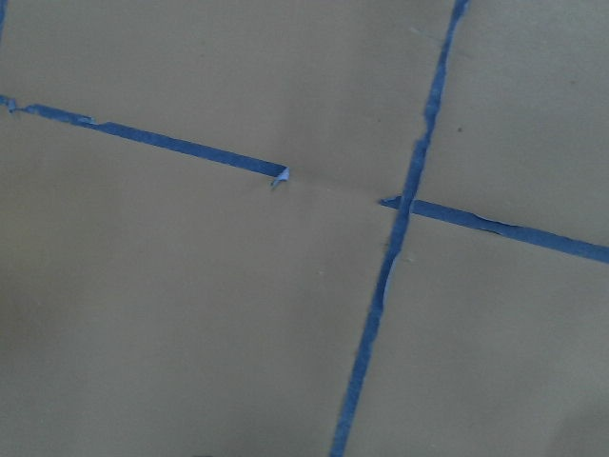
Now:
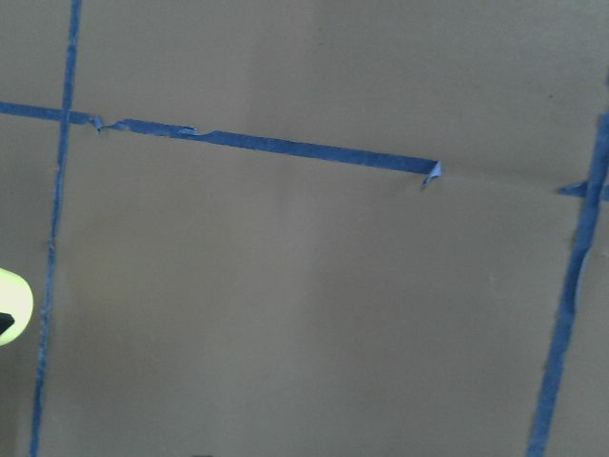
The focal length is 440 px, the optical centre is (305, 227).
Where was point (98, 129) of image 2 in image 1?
[10, 111]
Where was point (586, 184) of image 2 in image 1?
[400, 198]
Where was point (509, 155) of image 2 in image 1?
[342, 167]
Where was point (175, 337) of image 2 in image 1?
[57, 304]
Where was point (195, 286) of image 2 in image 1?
[78, 259]
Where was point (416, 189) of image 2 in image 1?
[267, 190]
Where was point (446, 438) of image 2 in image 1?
[273, 411]
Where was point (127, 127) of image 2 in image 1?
[36, 111]
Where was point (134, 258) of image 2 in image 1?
[30, 229]
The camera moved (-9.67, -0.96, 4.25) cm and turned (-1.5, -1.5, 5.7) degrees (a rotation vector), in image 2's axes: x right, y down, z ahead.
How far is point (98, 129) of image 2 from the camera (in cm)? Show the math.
Same point in image 1: (10, 111)
Lens distortion: small
With the camera's turn undone = (10, 111) rotated by (1.5, 1.5, -5.7) degrees = (14, 130)
Disparity in x = 14 − 98 = -84 px
Pixels from centre = 14 − 305 = -291 px
Depth = (focal length × move right − pixels from centre × move ahead) ÷ disparity = (440 × (-9.67) − (-291) × 4.25) ÷ (-84) = (-4254.8 − (-1236.75)) ÷ (-84) = -3018.05 ÷ (-84) = 35.9 cm
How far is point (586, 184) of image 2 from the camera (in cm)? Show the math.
Same point in image 1: (400, 198)
Lens distortion: small
With the camera's turn undone = (400, 198) rotated by (1.5, 1.5, -5.7) degrees = (408, 176)
Disparity in x = 408 − 586 = -178 px
Pixels from centre = 408 − 305 = 103 px
Depth = (focal length × move right − pixels from centre × move ahead) ÷ disparity = (440 × (-9.67) − 103 × 4.25) ÷ (-178) = (-4254.8 − 437.75) ÷ (-178) = -4692.55 ÷ (-178) = 26.4 cm
